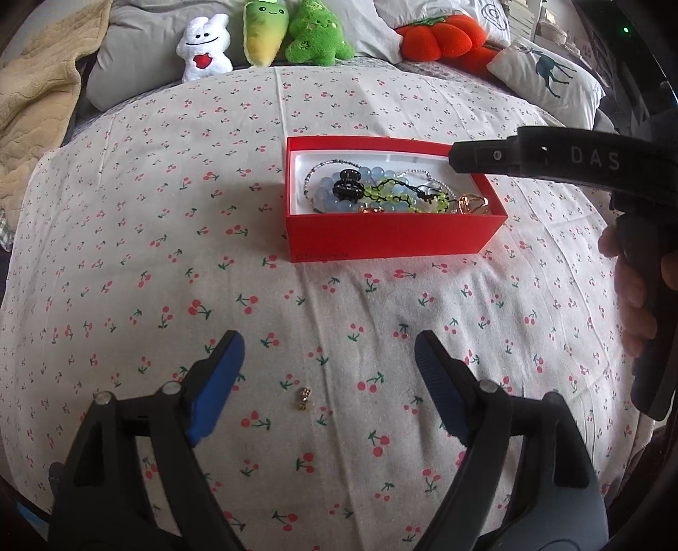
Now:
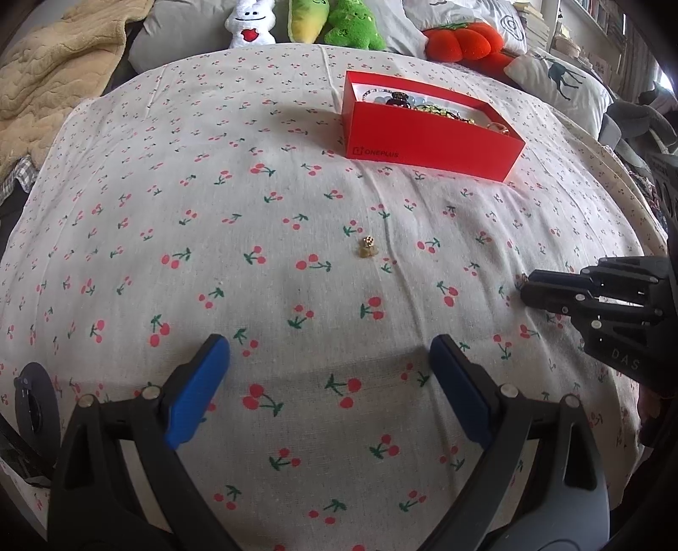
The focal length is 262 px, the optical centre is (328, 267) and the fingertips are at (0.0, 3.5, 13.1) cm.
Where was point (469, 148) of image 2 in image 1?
[436, 233]
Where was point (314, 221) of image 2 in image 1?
[251, 380]
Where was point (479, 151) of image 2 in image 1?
[449, 233]
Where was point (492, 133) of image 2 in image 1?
[464, 217]
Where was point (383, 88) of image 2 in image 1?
[333, 155]
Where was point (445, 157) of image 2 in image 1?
[406, 247]
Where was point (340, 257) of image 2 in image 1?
[278, 413]
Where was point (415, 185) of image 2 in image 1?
[365, 301]
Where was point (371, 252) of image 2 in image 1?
[307, 406]
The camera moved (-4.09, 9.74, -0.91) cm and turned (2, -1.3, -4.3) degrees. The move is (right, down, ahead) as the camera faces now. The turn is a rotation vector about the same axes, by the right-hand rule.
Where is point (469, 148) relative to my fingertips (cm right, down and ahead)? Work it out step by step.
Same point in image 1: (436, 233)
Lens distortion: too large to triangulate
Depth by eye ≈ 19.6 cm
Right of the camera ≈ 13.0 cm
Down from the camera ≈ -10.8 cm
Offset = (right, down, depth) − fingertips = (13.0, -10.8, 19.6) − (0.0, 3.5, 13.1) = (13.0, -14.3, 6.5) cm
Between the fingers? no
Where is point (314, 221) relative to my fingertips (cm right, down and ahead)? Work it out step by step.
Same point in image 1: (251, 380)
Lens distortion: significant, but it mostly cancels in the depth
With the camera's turn undone = (251, 380) rotated by (-2, 1.3, 4.3) degrees = (248, 384)
Disparity in y = 384 − 221 = 163 px
Pixels from centre = 384 − 267 = 117 px
Depth = (focal length × move down − pixels from centre × move ahead) ÷ disparity = (262 × 9.74 − 117 × (-0.91)) ÷ 163 = (2551.88 − (-106.47)) ÷ 163 = 2658.35 ÷ 163 = 16.3 cm
Right of the camera = (x − centre x) × depth ÷ focal length = (314 − 328) × 16.3 ÷ 262 = -0.9 cm
Down from the camera = (y − centre y) × depth ÷ focal length = (221 − 267) × 16.3 ÷ 262 = -2.9 cm
Offset = (right, down, depth) − fingertips = (-0.9, -2.9, 16.3) − (0.0, 3.5, 13.1) = (-0.9, -6.4, 3.2) cm
Between the fingers? no
